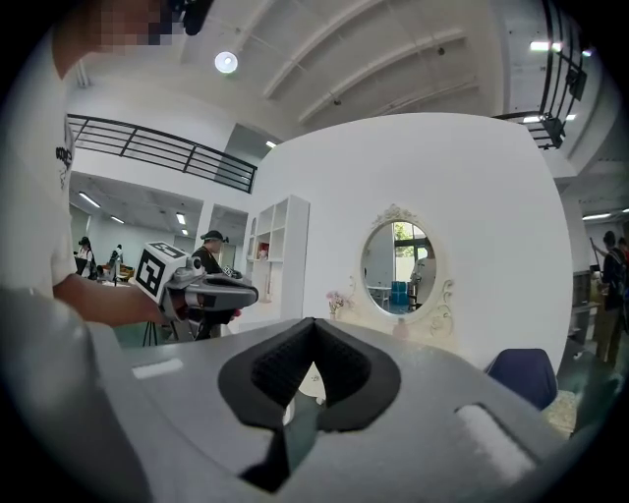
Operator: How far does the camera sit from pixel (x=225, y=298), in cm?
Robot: 19.2
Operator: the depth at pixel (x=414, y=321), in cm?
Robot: 66.9
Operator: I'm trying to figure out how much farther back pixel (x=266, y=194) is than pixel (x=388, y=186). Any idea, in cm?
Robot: 161.7
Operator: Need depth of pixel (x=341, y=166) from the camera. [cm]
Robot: 124.8
